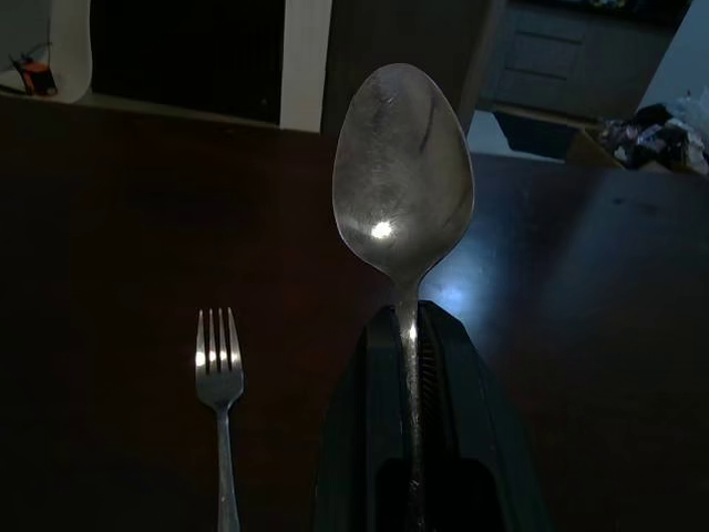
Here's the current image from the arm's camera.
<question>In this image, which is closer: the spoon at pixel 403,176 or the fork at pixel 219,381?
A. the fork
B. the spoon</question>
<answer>B.</answer>
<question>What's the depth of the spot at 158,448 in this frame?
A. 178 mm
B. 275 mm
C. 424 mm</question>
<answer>A.</answer>
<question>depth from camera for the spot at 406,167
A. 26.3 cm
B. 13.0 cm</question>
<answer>B.</answer>
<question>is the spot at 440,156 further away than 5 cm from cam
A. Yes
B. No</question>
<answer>A.</answer>
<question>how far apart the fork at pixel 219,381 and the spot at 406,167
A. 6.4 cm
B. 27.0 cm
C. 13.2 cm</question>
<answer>C.</answer>
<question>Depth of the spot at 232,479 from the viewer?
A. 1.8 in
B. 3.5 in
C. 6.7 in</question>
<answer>C.</answer>
